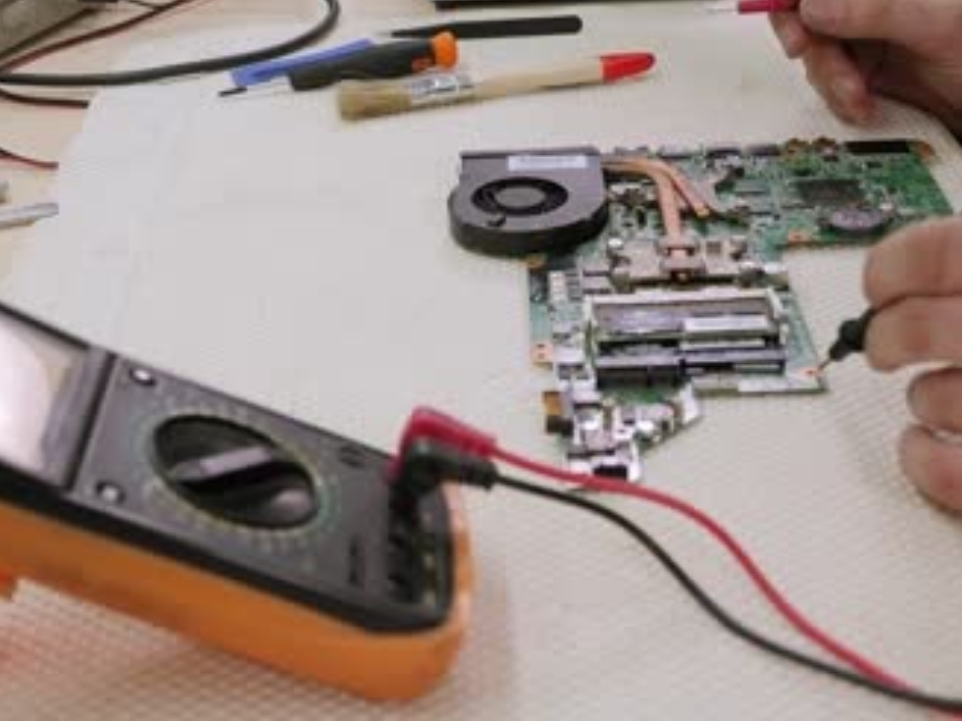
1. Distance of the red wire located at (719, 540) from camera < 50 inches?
yep
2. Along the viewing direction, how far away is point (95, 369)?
Looks like 28.7 inches.
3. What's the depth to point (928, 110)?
Point (928, 110) sits about 41.3 inches away.
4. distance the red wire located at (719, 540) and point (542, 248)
approx 8.0 inches
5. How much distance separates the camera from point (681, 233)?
I'd estimate 35.9 inches.
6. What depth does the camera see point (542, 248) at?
About 35.9 inches.
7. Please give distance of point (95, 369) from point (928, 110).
Around 19.9 inches, point to point.
